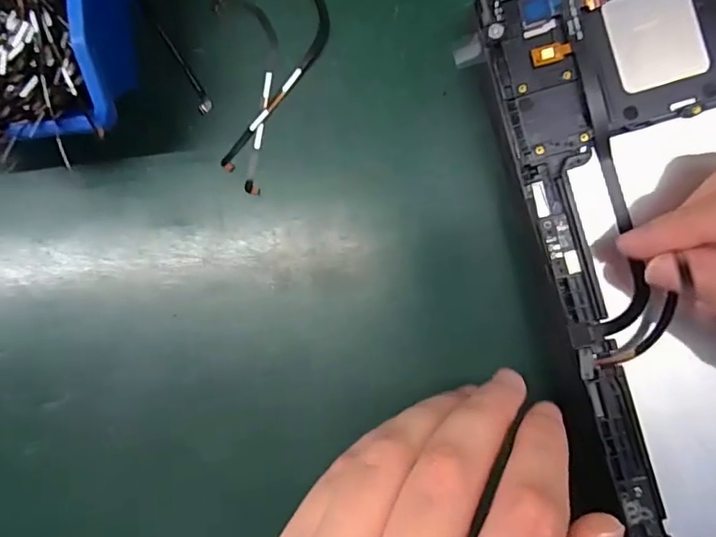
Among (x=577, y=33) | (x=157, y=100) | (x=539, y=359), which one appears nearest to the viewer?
(x=577, y=33)

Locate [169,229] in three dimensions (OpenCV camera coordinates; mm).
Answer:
(-81, -17, 218)

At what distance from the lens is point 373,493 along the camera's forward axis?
0.435ft

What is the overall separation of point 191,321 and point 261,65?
11.3 cm

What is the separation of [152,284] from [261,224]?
57 mm

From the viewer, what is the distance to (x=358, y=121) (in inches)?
8.32

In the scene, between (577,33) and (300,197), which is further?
(300,197)

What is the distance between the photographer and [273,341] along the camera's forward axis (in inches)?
8.65

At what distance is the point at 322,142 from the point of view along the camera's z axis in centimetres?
21.0

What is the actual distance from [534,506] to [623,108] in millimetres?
129

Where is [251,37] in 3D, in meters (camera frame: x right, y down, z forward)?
(-0.045, -0.096, 0.214)

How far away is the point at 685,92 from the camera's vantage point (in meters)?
0.18

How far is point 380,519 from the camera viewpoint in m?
0.13

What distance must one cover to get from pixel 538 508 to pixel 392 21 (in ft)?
0.59

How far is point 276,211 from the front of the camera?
0.21 meters

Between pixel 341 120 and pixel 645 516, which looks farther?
pixel 341 120

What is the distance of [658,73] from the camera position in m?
0.18

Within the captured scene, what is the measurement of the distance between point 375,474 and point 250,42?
0.17 metres

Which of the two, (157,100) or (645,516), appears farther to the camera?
(157,100)

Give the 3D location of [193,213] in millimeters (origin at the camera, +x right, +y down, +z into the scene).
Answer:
(-70, -23, 217)

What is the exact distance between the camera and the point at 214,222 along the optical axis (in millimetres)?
216

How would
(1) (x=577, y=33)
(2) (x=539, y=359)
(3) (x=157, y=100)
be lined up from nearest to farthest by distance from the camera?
(1) (x=577, y=33) → (2) (x=539, y=359) → (3) (x=157, y=100)
